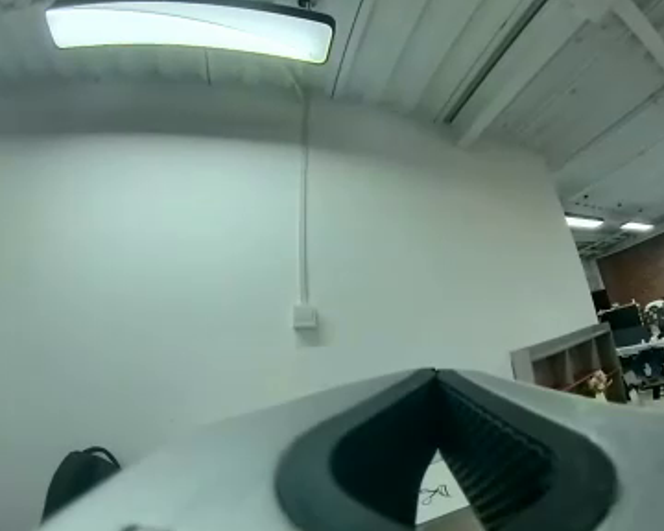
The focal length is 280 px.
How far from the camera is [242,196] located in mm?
1254

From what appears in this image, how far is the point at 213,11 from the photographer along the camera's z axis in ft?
2.48

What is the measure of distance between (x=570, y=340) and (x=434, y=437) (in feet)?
5.78

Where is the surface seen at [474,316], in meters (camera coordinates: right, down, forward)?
(0.692, 0.272, 1.264)

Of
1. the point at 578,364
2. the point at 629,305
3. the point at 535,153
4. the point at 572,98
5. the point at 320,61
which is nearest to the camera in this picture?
the point at 320,61

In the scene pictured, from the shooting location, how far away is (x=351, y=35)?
3.722ft

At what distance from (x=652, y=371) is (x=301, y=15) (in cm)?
435.9

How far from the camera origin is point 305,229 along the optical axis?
1.26 meters

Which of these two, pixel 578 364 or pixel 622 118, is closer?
pixel 578 364

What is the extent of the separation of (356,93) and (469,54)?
69.0cm

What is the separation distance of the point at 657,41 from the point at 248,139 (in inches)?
90.98

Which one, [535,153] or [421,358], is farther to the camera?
[535,153]

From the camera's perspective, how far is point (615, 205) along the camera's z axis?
2.69 m

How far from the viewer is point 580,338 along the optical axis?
3.987ft

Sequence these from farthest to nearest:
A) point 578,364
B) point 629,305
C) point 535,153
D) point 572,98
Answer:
1. point 629,305
2. point 535,153
3. point 572,98
4. point 578,364

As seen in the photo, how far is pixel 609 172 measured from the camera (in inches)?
77.47

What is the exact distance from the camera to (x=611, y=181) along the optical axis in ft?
7.01

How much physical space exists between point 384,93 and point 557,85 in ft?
3.89

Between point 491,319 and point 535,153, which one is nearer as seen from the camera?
point 491,319

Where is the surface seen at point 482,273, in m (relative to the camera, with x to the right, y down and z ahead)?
(0.790, 0.060, 1.347)

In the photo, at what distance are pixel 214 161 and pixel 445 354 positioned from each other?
1375mm

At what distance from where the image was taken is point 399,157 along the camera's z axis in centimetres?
148.1

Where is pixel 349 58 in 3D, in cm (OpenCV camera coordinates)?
(2.2, -107.0, 125.4)
